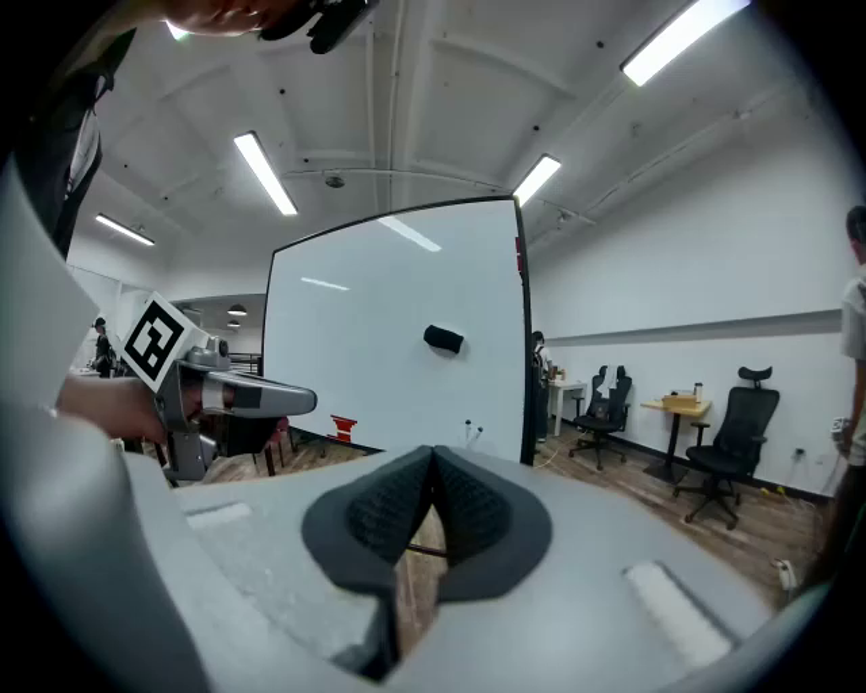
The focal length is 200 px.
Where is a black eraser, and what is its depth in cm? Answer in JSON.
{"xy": [445, 340], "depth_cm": 60.4}
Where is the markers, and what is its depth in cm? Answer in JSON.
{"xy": [478, 432], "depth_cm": 59.8}
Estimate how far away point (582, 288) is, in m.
2.890
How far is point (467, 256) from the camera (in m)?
0.638
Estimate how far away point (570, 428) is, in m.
2.714
